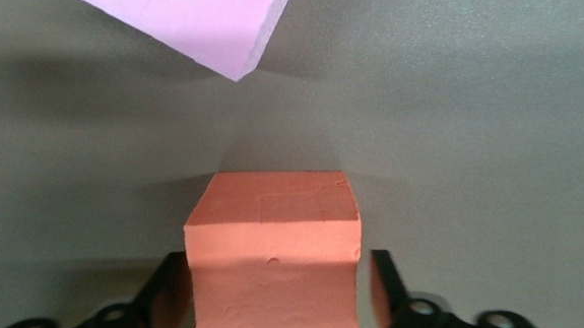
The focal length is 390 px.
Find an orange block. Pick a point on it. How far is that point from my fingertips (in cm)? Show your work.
Where the fingertips would meet: at (279, 264), depth: about 16.4 cm
Orange block: at (274, 237), depth: about 13.6 cm
Ahead = object depth - fingertip depth = 13.6 - 16.4 = -2.8 cm
Right of the fingertips: about 0.0 cm
Down from the fingertips: about -2.0 cm
Total distance = sqrt(ahead^2 + right^2 + down^2) = sqrt((-2.8)^2 + 0.0^2 + (-2.0)^2) = 3.4 cm
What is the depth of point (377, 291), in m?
0.14
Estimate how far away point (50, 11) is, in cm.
17.4
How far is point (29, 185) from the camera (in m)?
0.19
